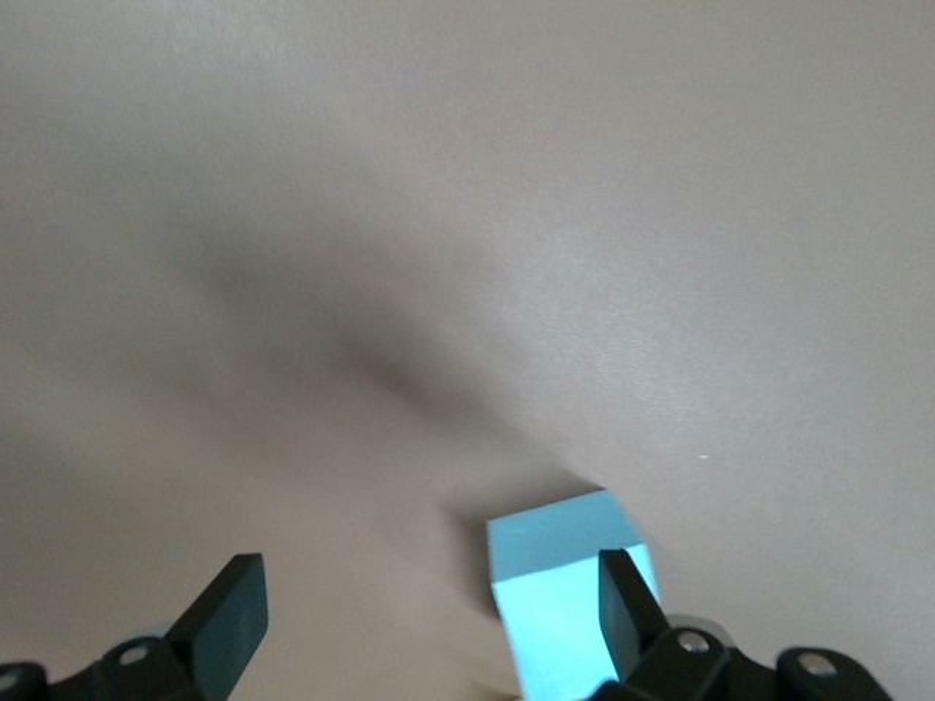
My fingers vs the light blue block at 563,584: how far apart, left to right?
Answer:
Right by 4.6 cm.
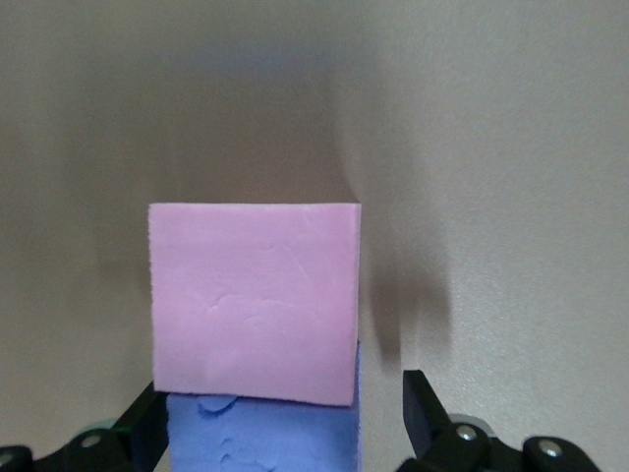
My fingers vs the purple block at 256,302: how far apart, left to right?
Answer:
Left by 0.7 cm.
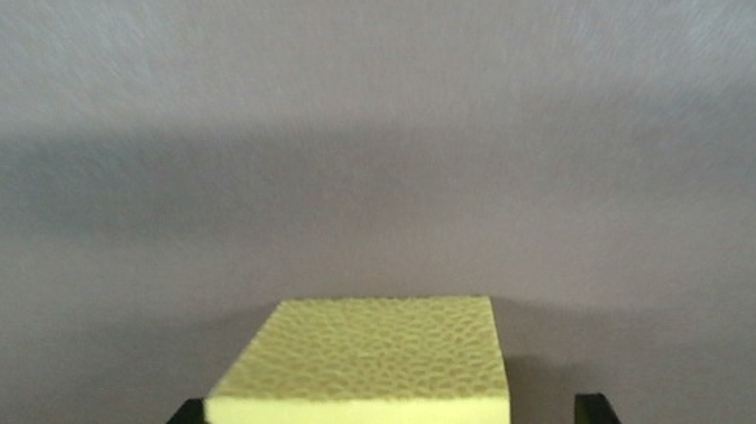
My fingers vs the yellow block at 365,418: how far apart, left to right?
Answer:
Left by 0.3 cm.
